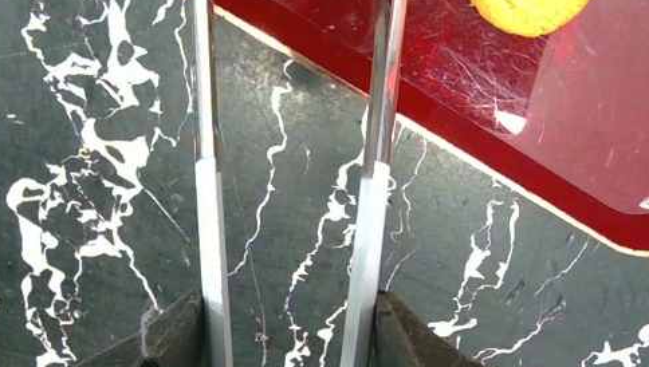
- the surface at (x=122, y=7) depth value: 21.2 cm
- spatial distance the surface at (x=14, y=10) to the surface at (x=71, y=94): 3.5 cm
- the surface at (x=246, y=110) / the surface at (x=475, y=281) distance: 12.5 cm
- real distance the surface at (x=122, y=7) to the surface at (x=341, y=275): 14.0 cm
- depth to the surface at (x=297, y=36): 19.9 cm
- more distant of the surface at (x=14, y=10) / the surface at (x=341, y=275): the surface at (x=341, y=275)
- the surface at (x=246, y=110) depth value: 22.8 cm
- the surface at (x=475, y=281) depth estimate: 25.8 cm
